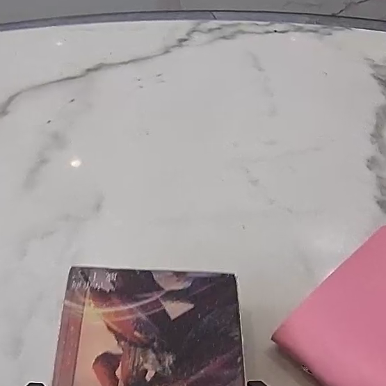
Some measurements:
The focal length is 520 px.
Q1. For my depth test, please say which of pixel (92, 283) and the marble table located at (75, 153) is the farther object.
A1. The marble table located at (75, 153), I'd say.

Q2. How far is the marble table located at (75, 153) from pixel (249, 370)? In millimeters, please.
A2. Close to 140mm.

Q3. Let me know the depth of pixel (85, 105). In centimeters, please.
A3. 29.0cm, roughly.

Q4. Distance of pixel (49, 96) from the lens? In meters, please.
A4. The camera is 0.295m from pixel (49, 96).

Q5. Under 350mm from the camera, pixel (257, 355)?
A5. yep

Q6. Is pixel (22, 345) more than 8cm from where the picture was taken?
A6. yep

